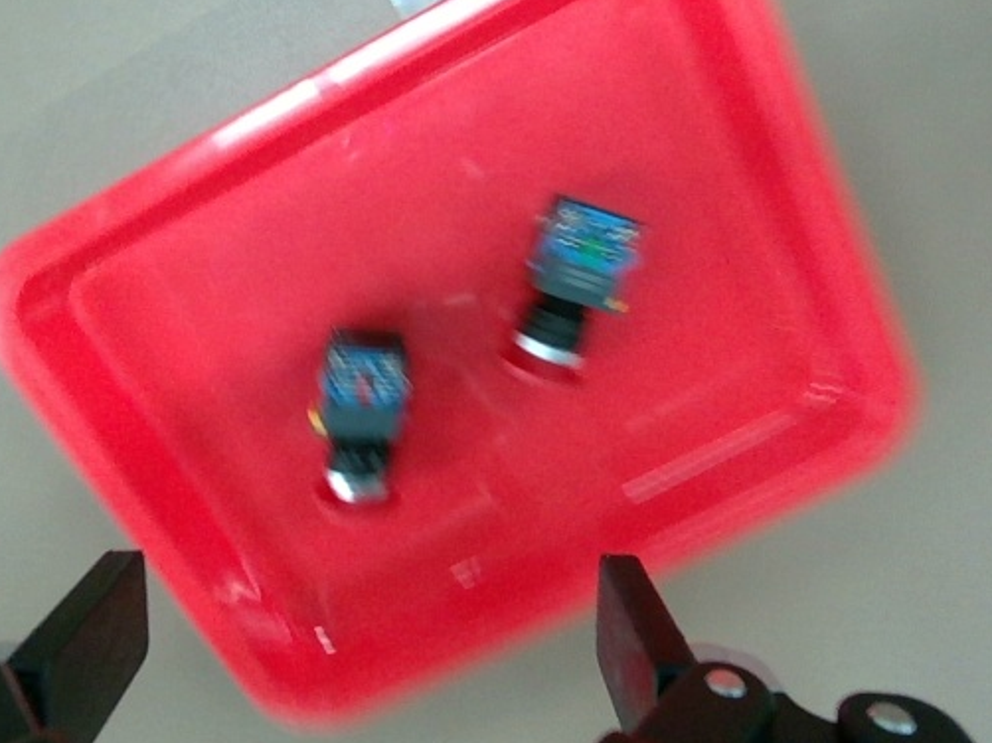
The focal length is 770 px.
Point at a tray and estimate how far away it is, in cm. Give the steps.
Position in the image: (281, 236)
Edge pixels: (121, 523), (825, 142)
Span in the image = √((825 − 121)² + (523 − 142)²) = 800 px
Physical span ≈ 33.3 cm
Depth = focal length × physical span / span in the image = 770 × 33.3 / 800 = 32.1 cm
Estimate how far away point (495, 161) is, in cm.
32.4
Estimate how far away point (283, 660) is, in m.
0.367
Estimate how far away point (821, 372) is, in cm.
35.4
